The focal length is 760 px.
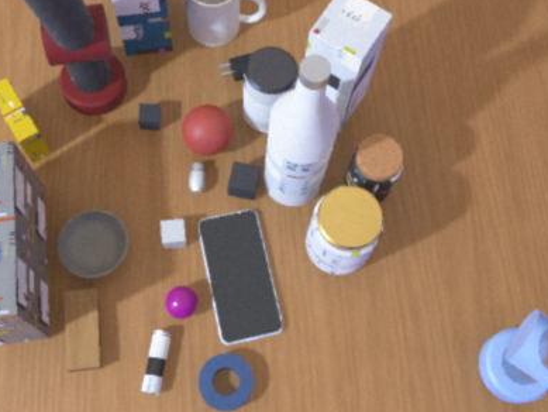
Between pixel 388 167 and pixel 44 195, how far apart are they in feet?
1.435

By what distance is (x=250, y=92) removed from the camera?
0.926 meters

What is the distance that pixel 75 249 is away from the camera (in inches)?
37.38

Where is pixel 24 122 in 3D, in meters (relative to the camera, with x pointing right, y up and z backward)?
(-0.307, 0.103, -0.927)

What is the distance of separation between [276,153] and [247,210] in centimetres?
14.5

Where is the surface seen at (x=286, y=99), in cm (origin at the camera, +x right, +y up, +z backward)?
(1.3, 11.2, -79.0)

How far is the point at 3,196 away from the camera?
32.14 inches

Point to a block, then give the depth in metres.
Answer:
[83, 330], 0.903 metres

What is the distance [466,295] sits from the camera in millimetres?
960

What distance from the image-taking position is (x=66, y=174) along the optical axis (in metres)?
0.985

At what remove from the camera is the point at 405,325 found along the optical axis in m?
0.945

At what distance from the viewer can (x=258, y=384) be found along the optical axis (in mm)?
914

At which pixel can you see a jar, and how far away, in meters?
[375, 165], 0.900 meters

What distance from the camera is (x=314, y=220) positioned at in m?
0.878

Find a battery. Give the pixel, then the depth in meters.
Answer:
(157, 361), 0.896 meters

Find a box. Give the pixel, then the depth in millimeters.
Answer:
(19, 120), 927 millimeters

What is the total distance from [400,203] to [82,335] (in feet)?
1.411
